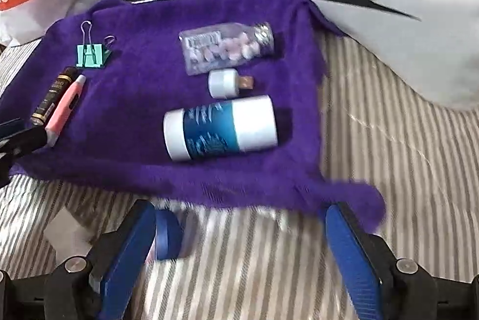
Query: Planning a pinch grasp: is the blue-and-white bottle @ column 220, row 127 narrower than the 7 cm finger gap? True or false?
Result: True.
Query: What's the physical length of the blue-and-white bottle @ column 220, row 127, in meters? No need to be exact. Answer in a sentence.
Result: The estimated length of the blue-and-white bottle @ column 220, row 127 is 0.08 m.
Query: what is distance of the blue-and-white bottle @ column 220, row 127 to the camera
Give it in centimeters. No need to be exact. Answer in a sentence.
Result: The distance from the camera to the blue-and-white bottle @ column 220, row 127 is 19 cm.
